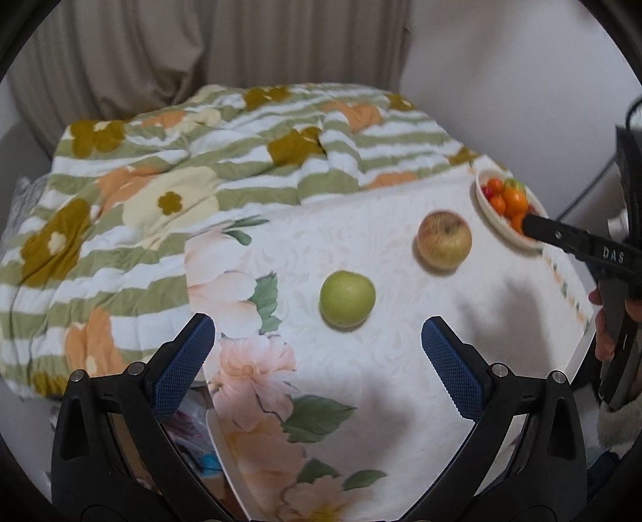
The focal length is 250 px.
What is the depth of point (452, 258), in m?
0.255
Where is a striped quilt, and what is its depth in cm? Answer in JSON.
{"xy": [110, 214], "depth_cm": 48.3}
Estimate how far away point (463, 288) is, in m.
0.280
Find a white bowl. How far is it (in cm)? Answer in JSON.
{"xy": [496, 220], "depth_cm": 32.3}
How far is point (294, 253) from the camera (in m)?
0.292
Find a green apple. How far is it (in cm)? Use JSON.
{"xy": [346, 300], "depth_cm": 21.6}
